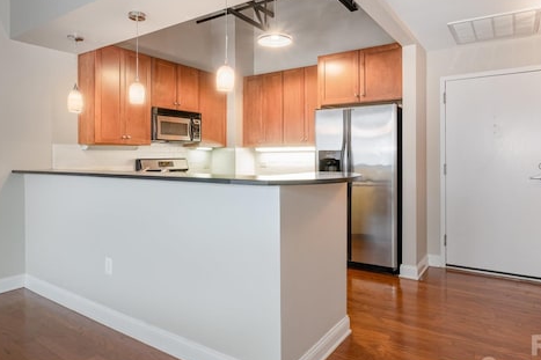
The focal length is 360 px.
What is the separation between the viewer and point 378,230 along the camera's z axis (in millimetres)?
3680

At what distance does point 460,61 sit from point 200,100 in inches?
124

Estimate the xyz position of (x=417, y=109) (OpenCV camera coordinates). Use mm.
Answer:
(1489, -719, 3542)

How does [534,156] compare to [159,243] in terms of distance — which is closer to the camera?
[159,243]

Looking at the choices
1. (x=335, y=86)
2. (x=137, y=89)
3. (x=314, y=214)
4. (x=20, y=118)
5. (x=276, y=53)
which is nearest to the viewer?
(x=314, y=214)

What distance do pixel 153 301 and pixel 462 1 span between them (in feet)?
10.1

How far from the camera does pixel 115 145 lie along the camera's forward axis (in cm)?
399

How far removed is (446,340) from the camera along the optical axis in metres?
2.36

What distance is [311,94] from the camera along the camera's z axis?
447 cm

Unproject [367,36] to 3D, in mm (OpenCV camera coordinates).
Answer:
(1147, -1696, 4082)

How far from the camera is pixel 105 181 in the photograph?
2.64 m

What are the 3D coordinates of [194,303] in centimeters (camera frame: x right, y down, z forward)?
(-44, 72, 215)

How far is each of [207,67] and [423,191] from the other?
3311 mm

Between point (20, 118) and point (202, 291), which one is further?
point (20, 118)

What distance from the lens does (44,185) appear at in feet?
10.5

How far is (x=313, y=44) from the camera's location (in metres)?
4.54

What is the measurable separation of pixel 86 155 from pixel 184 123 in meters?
1.21

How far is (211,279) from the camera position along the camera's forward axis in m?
2.07

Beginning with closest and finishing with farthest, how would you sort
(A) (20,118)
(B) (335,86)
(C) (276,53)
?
(A) (20,118) < (B) (335,86) < (C) (276,53)

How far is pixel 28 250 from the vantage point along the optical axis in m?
3.43

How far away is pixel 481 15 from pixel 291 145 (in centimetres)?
253

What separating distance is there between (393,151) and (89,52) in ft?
10.5

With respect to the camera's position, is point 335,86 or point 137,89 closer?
point 137,89
